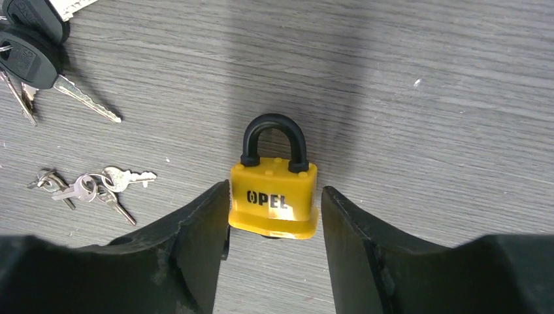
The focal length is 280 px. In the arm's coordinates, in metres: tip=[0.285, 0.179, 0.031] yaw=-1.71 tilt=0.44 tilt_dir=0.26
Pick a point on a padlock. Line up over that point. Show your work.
Padlock: at (274, 200)
Spot straight below the gripper: (272, 189)
Error right in the image ≈ 0.002 m
Error up in the image ≈ -0.002 m
Image right, in the arm's axes = (cos(yaw), sin(yaw)) = (cos(-1.71), sin(-1.71)) = (-0.139, -0.990)
Image up, in the arm's axes = (-sin(yaw), cos(yaw)) = (0.990, -0.139)
Move = error right · image right + error up · image up = 0.002 · (-0.139, -0.990) + (-0.002) · (0.990, -0.139) = (-0.002, -0.002) m
Goal = tip + move = (0.285, 0.179) + (-0.002, -0.002) = (0.283, 0.177) m
Length of the move = √((-0.002)² + (-0.002)²) = 0.003 m
Lined up before the move (within 0.02 m)? 0.003 < 0.02, so yes
